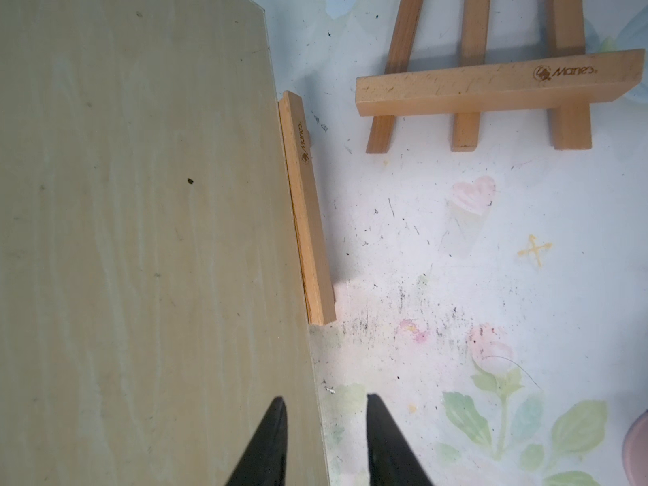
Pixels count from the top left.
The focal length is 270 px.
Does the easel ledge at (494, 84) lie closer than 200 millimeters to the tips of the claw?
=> No.
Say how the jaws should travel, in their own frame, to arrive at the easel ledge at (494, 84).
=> 134 millimeters to the right; 101 millimeters up; 180 millimeters forward.
